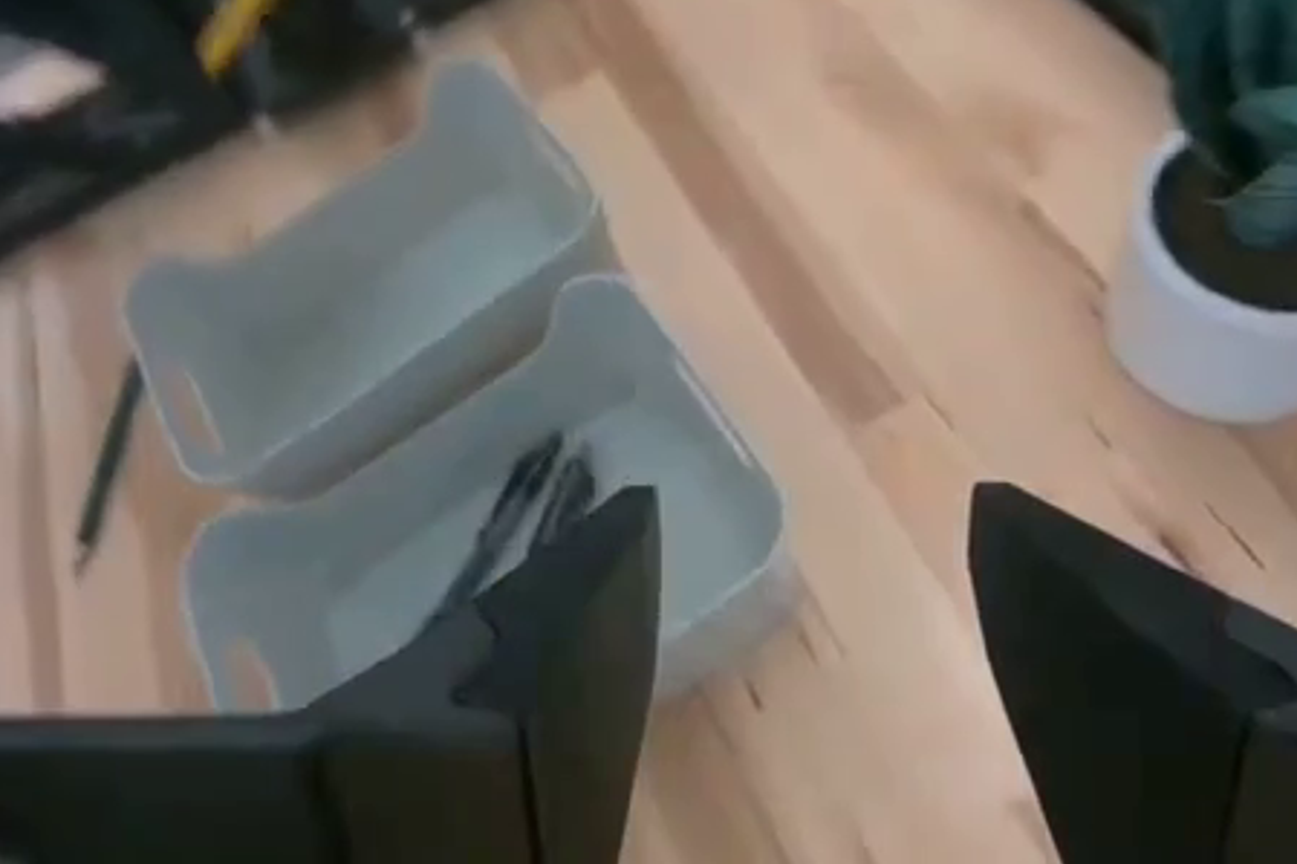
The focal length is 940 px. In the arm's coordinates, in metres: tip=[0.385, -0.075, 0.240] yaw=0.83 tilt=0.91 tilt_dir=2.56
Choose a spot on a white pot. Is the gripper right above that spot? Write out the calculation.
White pot: pixel (1237, 362)
Where the gripper would land: (896, 778)
Offset right in the picture ≈ 0.132 m
Offset up in the picture ≈ 0.126 m
Picture right, in the arm's axes = (cos(yaw), sin(yaw)) = (cos(0.83), sin(0.83)) = (0.675, 0.738)
Picture up, in the arm's axes = (-sin(yaw), cos(yaw)) = (-0.738, 0.675)
Move = offset right * picture right + offset up * picture up = 0.132 * (0.675, 0.738) + 0.126 * (-0.738, 0.675) = (-0.004, 0.182) m
Goal = tip + move = (0.385, -0.075) + (-0.004, 0.182) = (0.381, 0.107) m
Length of the move = sqrt((-0.004)^2 + 0.182^2) = 0.182 m
Lined up (within 0.02 m)? 0.182 >= 0.02, so no
